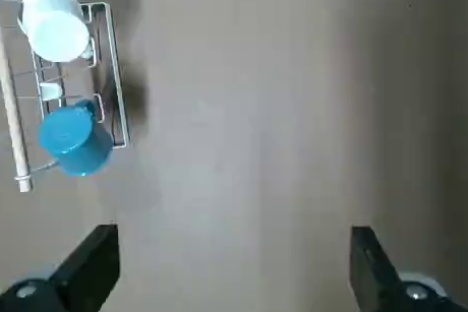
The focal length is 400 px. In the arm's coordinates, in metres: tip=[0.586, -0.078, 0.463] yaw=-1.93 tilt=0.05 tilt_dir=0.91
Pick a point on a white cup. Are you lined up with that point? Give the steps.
White cup: at (54, 26)
Spot straight below the gripper: (271, 103)
Gap right in the image ≈ -0.245 m
Gap up in the image ≈ 0.108 m
Image right, in the arm's axes = (cos(yaw), sin(yaw)) = (cos(-1.93), sin(-1.93)) = (-0.352, -0.936)
Image up, in the arm's axes = (-sin(yaw), cos(yaw)) = (0.936, -0.352)
Move = gap right × image right + gap up × image up = -0.245 × (-0.352, -0.936) + 0.108 × (0.936, -0.352) = (0.187, 0.191) m
Goal = tip + move = (0.586, -0.078) + (0.187, 0.191) = (0.773, 0.113) m
Length of the move = √(0.187² + 0.191²) = 0.267 m
Lined up (within 0.02 m)? 0.267 ≥ 0.02, so no
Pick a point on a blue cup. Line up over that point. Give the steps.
Blue cup: at (78, 141)
Spot straight below the gripper: (271, 103)
Gap right in the image ≈ -0.229 m
Gap up in the image ≈ -0.028 m
Image right, in the arm's axes = (cos(yaw), sin(yaw)) = (cos(-1.93), sin(-1.93)) = (-0.352, -0.936)
Image up, in the arm's axes = (-sin(yaw), cos(yaw)) = (0.936, -0.352)
Move = gap right × image right + gap up × image up = -0.229 × (-0.352, -0.936) + (-0.028) × (0.936, -0.352) = (0.054, 0.224) m
Goal = tip + move = (0.586, -0.078) + (0.054, 0.224) = (0.640, 0.146) m
Length of the move = √(0.054² + 0.224²) = 0.230 m
Lined up already (within 0.02 m)? 0.230 ≥ 0.02, so no
